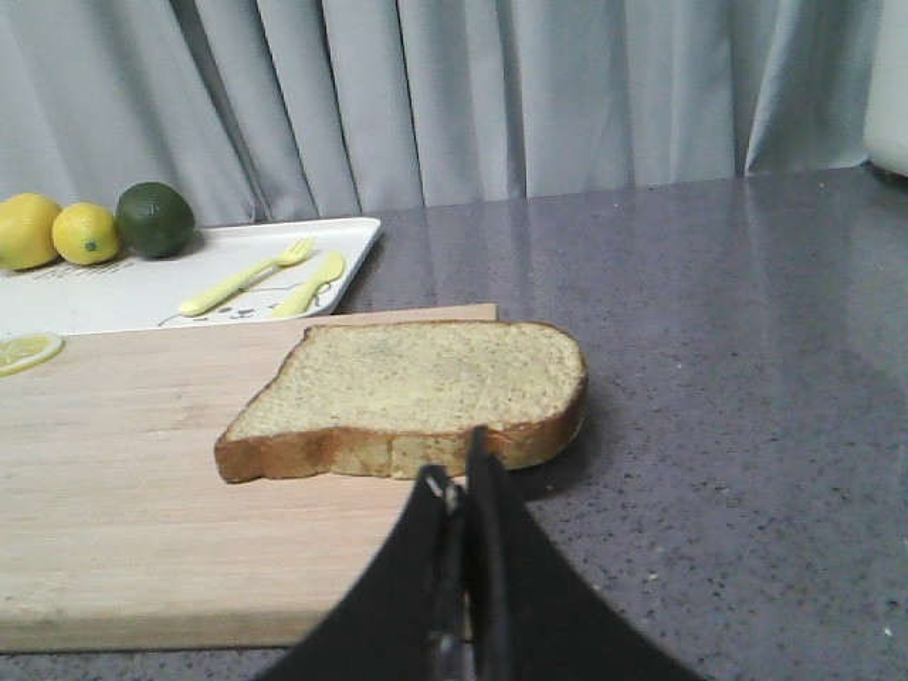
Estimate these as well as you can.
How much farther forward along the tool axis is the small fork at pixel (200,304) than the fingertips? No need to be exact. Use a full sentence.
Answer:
Depth-wise, along the approach, the small fork at pixel (200,304) lies in front of the fingers by 0.38 m.
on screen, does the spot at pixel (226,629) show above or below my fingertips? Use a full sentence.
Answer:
The spot at pixel (226,629) appears below the fingertips in the picture.
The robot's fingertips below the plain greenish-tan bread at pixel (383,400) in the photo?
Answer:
Yes.
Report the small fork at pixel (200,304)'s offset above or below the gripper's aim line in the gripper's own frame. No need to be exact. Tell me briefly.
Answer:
Move 0.09 m down.
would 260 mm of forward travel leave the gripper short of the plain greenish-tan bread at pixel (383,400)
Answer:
no
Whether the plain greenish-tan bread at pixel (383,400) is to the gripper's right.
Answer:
no
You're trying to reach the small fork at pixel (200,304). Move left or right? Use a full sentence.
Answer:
Compared with the jaws, the small fork at pixel (200,304) is off to the left.
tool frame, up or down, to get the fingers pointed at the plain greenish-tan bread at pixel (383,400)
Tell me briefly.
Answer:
Move down.
